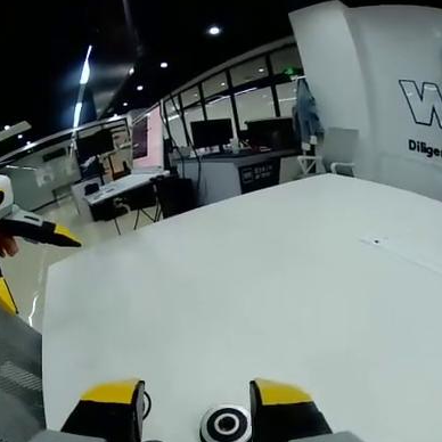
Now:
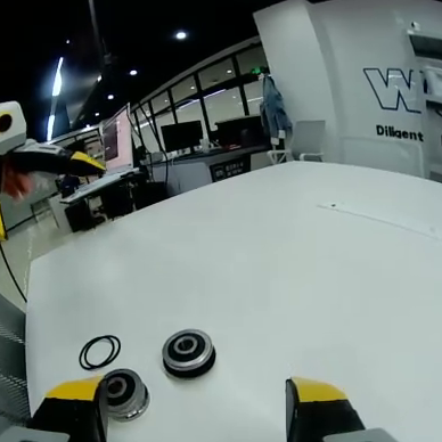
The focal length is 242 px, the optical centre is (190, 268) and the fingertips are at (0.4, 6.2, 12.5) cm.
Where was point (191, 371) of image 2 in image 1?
out of view
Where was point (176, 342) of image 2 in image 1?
[216, 418]
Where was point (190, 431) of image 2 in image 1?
out of view
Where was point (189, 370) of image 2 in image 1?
out of view
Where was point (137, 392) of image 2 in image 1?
out of view
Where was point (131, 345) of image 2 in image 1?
[163, 410]
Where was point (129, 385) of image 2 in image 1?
out of view
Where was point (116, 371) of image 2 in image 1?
out of view
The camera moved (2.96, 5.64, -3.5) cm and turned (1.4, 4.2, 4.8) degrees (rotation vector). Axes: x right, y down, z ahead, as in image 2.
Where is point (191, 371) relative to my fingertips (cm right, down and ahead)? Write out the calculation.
In image 1: out of view, so can't triangulate
Depth by eye ≈ 17.3 cm
Right of the camera ≈ 0.1 cm
Down from the camera ≈ 7.9 cm
Offset = (right, down, depth) − fingertips = (0.1, 7.9, 17.3) − (0.4, 6.2, 12.5) = (-0.3, 1.7, 4.8) cm
Would the fingertips close on that exact spot? no
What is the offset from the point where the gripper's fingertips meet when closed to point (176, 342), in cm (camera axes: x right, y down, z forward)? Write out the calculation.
In image 1: (216, 418)
Lens distortion: too large to triangulate
Depth by eye ≈ 19.3 cm
Right of the camera ≈ -1.2 cm
Down from the camera ≈ 6.1 cm
Offset = (right, down, depth) − fingertips = (-1.2, 6.1, 19.3) − (0.4, 6.2, 12.5) = (-1.6, -0.1, 6.8) cm
Would the fingertips close on that exact spot? no
